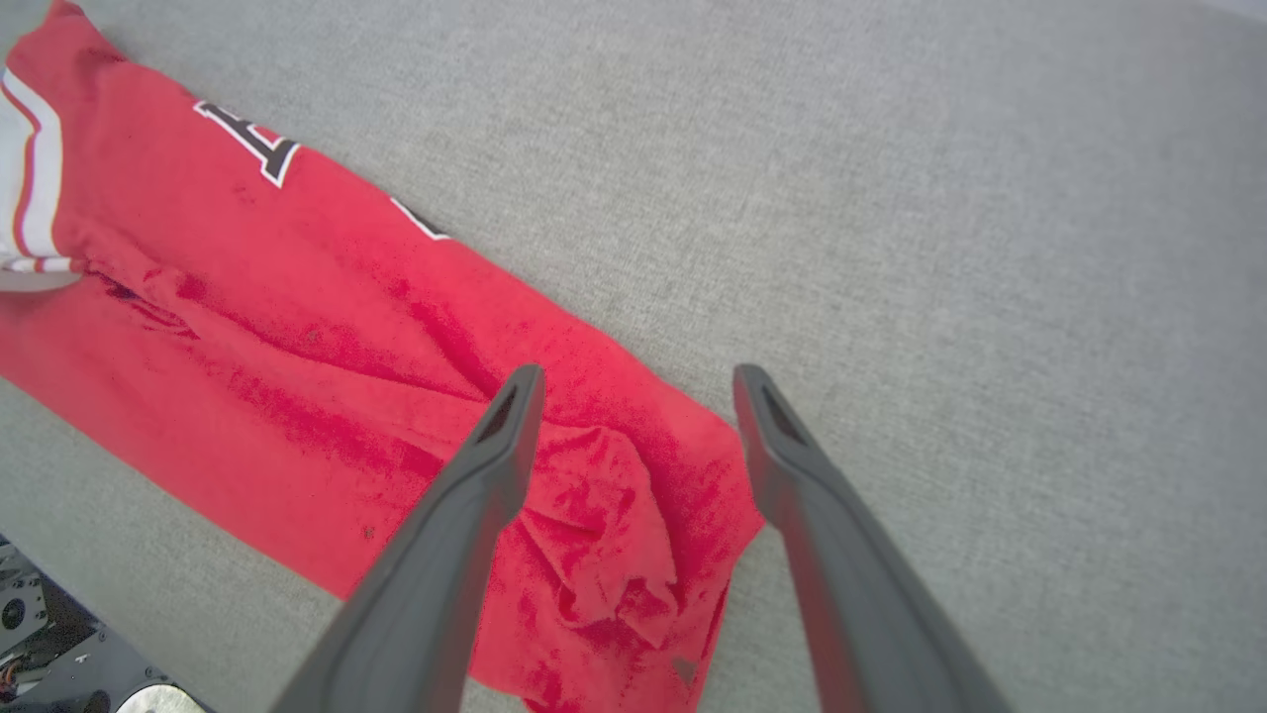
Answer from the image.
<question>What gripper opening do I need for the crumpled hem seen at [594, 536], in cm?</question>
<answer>around 4.0cm</answer>
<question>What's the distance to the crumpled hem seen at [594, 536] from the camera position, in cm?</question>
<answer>around 15.2cm</answer>
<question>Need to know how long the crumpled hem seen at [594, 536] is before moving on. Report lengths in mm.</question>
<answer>around 63mm</answer>
